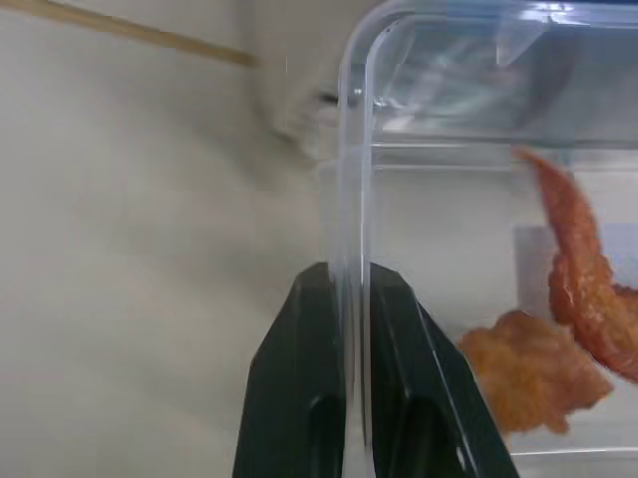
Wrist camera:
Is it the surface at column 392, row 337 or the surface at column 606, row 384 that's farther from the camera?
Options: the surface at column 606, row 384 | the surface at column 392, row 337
the surface at column 606, row 384
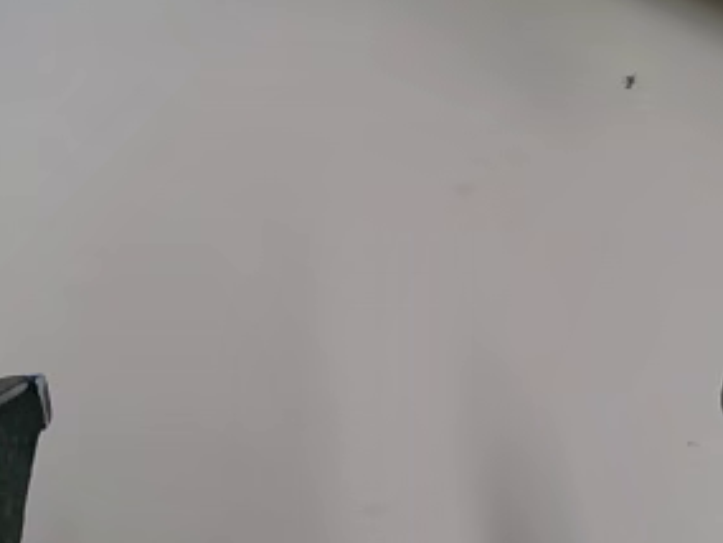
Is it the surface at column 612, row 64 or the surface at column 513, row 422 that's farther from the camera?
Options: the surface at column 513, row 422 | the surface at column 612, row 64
the surface at column 612, row 64
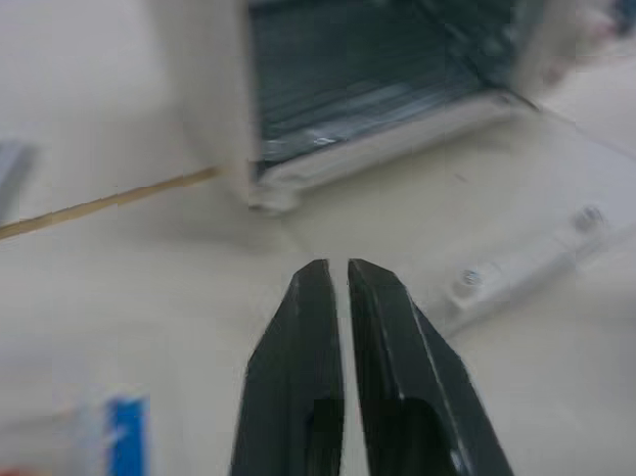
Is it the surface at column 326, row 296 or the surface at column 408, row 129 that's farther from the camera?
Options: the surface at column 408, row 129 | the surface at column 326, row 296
the surface at column 408, row 129
